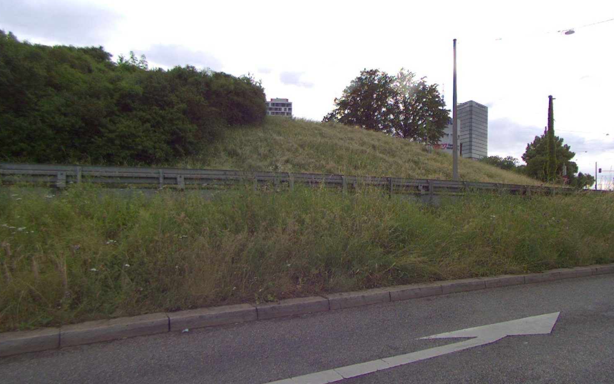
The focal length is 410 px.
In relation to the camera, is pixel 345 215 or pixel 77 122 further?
pixel 77 122

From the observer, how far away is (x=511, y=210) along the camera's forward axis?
363 inches

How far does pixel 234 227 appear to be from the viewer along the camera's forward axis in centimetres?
654

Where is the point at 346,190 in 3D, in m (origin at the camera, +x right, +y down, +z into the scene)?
(0.82, -0.04, 8.53)

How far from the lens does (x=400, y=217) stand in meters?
7.83

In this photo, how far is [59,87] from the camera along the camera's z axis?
22196mm

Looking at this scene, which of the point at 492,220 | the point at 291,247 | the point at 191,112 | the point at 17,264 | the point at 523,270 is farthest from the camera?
the point at 191,112

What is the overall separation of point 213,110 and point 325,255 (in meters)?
21.7

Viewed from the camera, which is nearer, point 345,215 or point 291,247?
point 291,247

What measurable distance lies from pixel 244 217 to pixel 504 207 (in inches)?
264

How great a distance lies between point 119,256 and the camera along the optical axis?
17.8ft

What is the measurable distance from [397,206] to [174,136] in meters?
19.4

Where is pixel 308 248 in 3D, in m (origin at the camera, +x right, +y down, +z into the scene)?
(0.02, 0.81, 6.09)

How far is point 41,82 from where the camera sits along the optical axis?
21700 mm

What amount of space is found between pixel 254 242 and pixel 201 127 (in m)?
22.0

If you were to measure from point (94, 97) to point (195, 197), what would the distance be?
1725cm

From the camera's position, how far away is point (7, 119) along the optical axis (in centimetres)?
1896

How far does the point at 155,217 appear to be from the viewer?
6.03 meters

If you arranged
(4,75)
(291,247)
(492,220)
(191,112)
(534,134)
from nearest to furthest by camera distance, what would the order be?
(291,247), (492,220), (4,75), (191,112), (534,134)

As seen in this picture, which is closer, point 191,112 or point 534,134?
point 191,112

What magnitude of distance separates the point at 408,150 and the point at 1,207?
3503cm

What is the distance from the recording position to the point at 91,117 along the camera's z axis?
66.5ft

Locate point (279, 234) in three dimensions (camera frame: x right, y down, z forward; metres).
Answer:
(-0.42, 0.63, 6.34)
